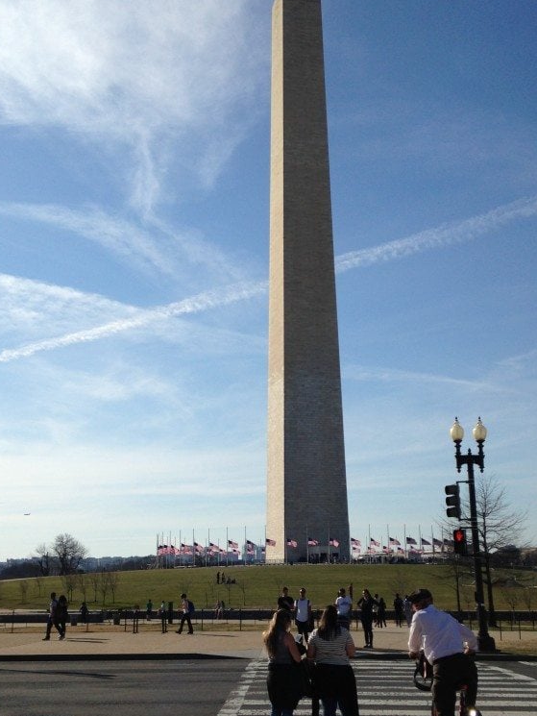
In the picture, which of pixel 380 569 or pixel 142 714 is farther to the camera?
pixel 380 569

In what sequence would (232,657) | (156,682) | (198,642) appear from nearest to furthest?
(156,682), (232,657), (198,642)

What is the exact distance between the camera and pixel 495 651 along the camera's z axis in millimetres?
21071

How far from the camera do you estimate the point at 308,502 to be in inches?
2819

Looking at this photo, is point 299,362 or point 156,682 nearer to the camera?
point 156,682

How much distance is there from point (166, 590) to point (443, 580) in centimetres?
2201

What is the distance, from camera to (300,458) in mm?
71427

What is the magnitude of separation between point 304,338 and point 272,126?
19612mm

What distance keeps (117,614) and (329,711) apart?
1366 inches

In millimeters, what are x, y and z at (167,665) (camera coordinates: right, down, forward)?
(-2351, 7164, 19182)

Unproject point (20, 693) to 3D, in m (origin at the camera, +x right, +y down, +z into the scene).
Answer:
(-4.34, 5.87, 14.43)

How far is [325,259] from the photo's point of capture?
71554 millimetres

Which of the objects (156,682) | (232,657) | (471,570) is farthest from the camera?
(471,570)

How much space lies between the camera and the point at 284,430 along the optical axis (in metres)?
70.5

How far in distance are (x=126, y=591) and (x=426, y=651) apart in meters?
64.6

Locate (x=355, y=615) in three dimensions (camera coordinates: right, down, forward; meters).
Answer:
(4.12, 12.11, 38.68)

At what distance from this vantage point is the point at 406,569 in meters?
74.5

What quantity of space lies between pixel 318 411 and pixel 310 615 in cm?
4915

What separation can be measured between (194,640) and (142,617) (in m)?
22.8

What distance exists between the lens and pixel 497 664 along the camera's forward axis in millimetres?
18975

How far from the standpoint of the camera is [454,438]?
23.5 m

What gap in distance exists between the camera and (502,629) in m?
33.1
